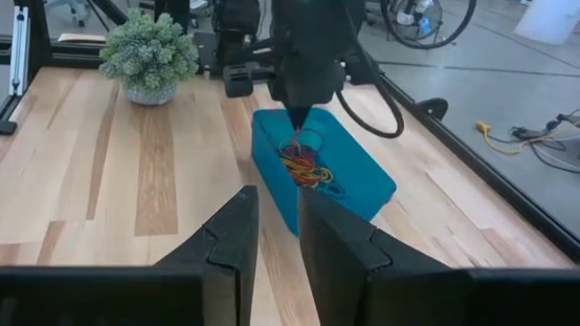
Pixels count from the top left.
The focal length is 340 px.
the teal bin near [360, 188] along-axis offset from fingertips (mm): 302
the teal bin near [360, 188] L/R of the gripper: right
